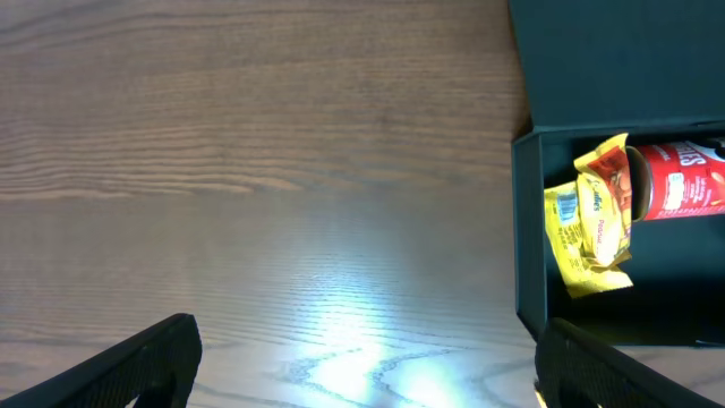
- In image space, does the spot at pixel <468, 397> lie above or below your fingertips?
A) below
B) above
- A) below
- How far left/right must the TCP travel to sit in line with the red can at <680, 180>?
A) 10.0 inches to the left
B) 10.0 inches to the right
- B) 10.0 inches to the right
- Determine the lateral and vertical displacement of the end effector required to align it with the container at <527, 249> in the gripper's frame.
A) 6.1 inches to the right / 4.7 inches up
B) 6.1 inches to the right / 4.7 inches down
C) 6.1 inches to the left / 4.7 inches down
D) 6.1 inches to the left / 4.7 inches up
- B) 6.1 inches to the right / 4.7 inches down
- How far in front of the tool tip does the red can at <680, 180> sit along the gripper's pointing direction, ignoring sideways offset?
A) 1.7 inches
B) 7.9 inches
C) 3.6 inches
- B) 7.9 inches
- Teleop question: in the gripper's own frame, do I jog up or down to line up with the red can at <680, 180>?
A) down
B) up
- A) down
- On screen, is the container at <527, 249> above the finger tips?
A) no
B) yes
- B) yes
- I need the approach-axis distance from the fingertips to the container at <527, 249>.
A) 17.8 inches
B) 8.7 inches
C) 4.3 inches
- B) 8.7 inches
